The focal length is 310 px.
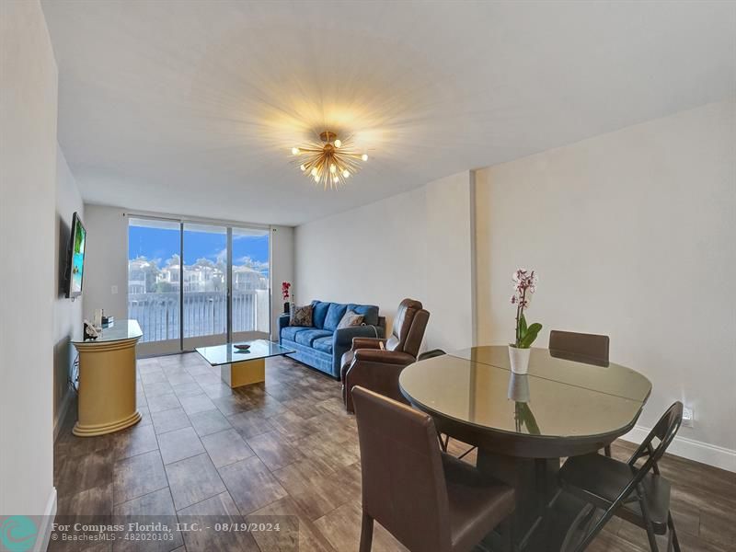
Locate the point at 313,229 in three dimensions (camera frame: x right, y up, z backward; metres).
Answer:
(-1.11, 0.94, -6.35)

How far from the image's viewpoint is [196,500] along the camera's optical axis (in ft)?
6.21

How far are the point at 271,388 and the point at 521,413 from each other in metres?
3.18

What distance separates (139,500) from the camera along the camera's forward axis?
1888 mm

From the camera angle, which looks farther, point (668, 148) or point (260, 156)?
point (260, 156)

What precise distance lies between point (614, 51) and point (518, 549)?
257 centimetres

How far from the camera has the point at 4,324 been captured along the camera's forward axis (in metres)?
1.06

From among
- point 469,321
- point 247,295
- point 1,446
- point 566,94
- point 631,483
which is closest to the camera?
point 1,446

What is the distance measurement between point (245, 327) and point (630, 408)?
632 centimetres

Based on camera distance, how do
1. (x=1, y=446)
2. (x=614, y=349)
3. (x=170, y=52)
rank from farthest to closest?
(x=614, y=349)
(x=170, y=52)
(x=1, y=446)

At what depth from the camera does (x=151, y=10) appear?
4.62 feet

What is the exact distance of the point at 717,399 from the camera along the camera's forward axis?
221cm

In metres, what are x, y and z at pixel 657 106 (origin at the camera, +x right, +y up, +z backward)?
(2.07, 1.21, -2.24)

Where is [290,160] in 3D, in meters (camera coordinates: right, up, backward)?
(-0.79, 1.17, -3.18)

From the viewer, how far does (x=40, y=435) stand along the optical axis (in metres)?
1.50

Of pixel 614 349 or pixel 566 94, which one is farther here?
pixel 614 349

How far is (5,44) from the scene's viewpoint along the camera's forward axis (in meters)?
1.02

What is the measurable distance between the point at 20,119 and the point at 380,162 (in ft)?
8.52

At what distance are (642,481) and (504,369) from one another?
2.45 feet

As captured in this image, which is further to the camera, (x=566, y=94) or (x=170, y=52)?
(x=566, y=94)

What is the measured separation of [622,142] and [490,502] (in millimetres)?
2912

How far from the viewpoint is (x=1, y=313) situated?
1.03 m

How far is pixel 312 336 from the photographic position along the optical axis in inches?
183
